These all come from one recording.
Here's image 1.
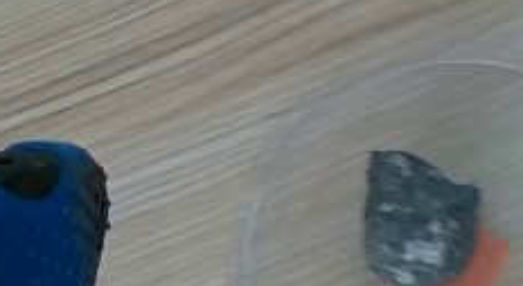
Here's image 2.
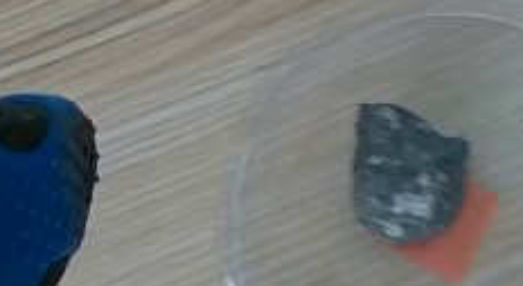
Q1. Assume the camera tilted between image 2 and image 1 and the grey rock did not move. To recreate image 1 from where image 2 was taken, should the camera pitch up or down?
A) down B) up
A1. B) up

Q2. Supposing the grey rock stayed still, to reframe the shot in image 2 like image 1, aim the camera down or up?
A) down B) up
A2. B) up

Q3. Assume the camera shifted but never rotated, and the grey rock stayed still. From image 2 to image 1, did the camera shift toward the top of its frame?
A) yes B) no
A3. A) yes

